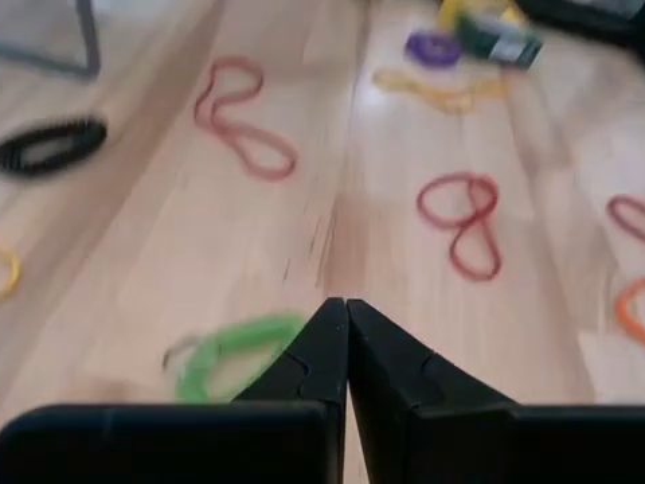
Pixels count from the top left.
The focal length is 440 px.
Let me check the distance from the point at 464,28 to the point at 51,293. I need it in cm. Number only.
43.1
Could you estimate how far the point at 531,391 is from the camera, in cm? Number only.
20.6
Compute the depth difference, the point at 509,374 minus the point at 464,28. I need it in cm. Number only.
-22.8
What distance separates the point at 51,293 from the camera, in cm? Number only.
18.4
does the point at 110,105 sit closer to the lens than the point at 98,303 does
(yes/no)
no
